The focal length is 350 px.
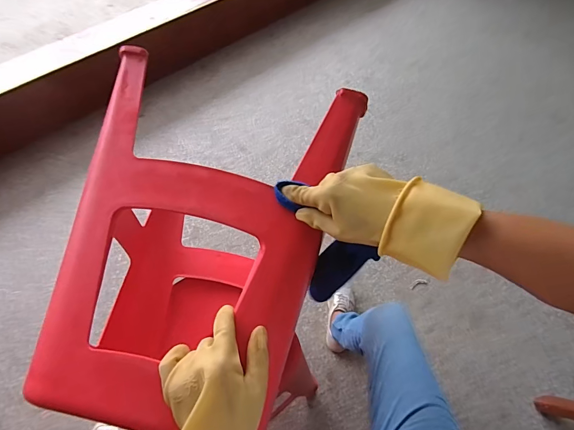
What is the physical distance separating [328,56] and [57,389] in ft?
6.719

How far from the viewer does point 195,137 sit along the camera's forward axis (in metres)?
1.638

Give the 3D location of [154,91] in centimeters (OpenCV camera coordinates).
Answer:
(-66.8, -61.8, 173.6)

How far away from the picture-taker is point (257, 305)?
39.5 cm

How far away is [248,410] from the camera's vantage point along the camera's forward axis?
320mm

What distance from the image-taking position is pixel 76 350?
361 mm

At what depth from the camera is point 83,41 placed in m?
1.656

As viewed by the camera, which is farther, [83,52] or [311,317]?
[83,52]

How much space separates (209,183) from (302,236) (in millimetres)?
135

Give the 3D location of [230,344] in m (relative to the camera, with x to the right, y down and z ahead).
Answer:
(-0.057, 0.129, 0.342)

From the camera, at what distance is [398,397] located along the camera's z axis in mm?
636

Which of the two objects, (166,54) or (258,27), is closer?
(166,54)

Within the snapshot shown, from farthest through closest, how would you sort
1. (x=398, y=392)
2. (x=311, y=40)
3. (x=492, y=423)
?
(x=311, y=40)
(x=492, y=423)
(x=398, y=392)

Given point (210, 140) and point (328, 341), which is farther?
point (210, 140)

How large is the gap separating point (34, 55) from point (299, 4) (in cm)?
164.4

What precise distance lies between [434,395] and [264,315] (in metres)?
0.437

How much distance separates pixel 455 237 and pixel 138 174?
1.188ft

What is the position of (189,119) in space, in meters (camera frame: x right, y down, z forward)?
(-0.479, -0.467, 1.689)

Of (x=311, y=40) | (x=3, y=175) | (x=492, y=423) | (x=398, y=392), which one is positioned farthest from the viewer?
(x=311, y=40)

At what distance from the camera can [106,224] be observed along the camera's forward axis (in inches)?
16.19

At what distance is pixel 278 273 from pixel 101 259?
8.21 inches

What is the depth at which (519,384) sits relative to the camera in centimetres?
114.3

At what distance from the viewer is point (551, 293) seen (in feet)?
1.044
